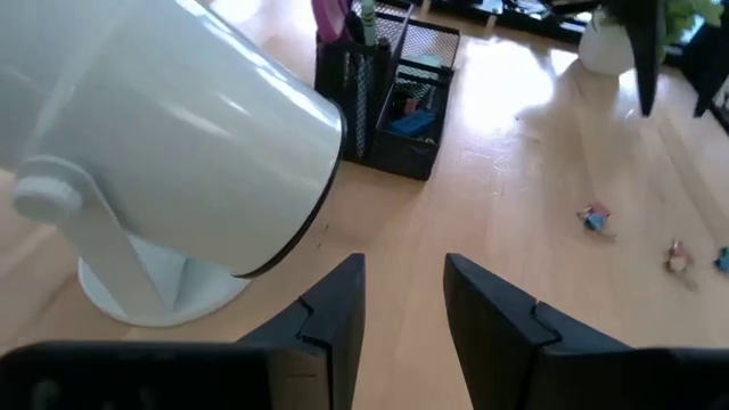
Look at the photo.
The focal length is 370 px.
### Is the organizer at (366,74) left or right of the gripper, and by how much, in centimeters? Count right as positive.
-1.2

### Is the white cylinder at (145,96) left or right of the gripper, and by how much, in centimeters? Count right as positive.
-8.5

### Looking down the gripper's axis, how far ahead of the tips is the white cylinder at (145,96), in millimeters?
32

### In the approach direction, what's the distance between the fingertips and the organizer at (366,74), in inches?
7.3

